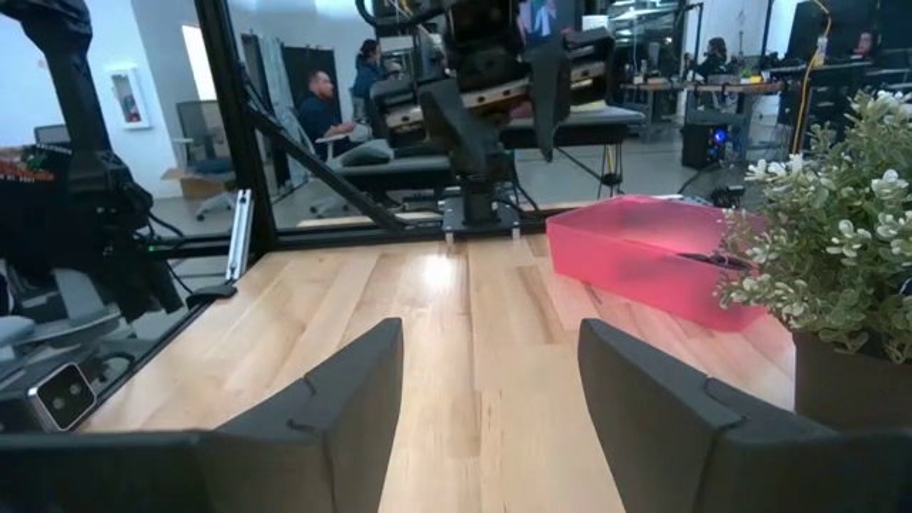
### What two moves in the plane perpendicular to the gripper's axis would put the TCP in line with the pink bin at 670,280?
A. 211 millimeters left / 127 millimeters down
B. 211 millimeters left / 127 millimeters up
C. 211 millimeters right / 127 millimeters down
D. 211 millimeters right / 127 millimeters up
C. 211 millimeters right / 127 millimeters down

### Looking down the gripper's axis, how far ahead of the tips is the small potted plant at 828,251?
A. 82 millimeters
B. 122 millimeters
B. 122 millimeters

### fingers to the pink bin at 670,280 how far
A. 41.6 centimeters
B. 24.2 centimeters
A. 41.6 centimeters

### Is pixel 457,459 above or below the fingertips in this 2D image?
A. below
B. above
A. below

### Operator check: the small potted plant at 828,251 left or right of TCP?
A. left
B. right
B. right

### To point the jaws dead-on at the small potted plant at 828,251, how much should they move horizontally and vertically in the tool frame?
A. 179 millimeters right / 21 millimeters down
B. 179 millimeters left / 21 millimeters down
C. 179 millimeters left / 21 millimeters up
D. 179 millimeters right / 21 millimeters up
A. 179 millimeters right / 21 millimeters down

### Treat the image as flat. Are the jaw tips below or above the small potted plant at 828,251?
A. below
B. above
A. below

